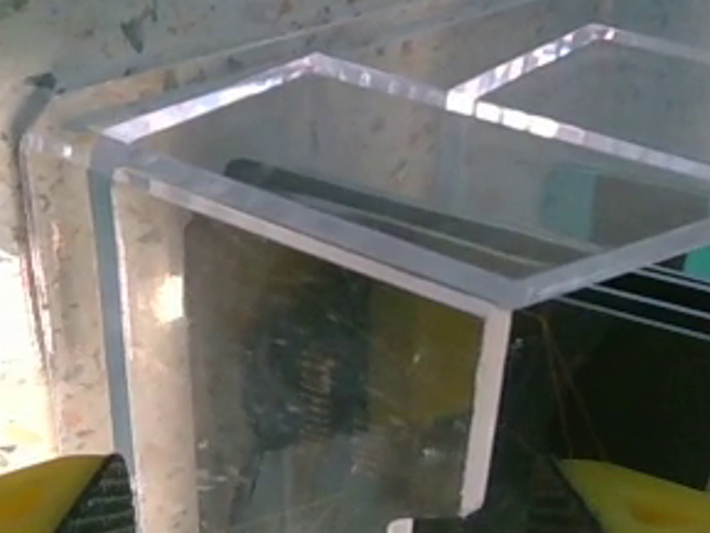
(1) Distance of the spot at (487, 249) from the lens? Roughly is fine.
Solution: 8 centimeters
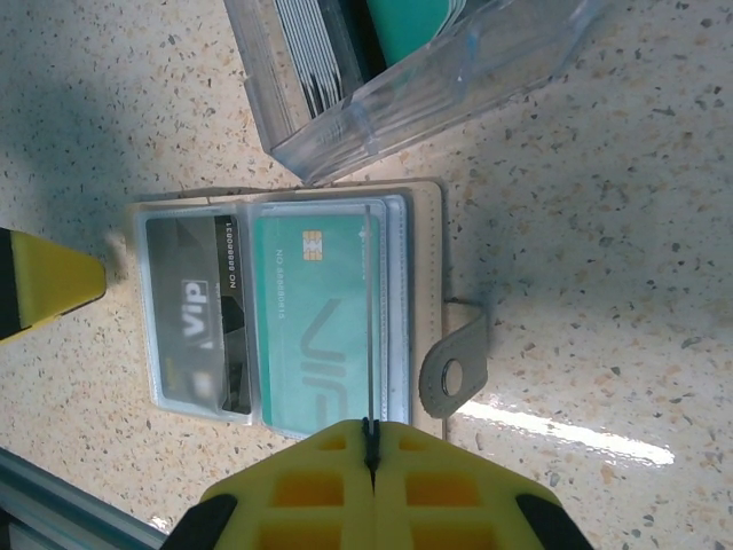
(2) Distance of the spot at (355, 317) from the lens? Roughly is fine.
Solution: 16 centimeters
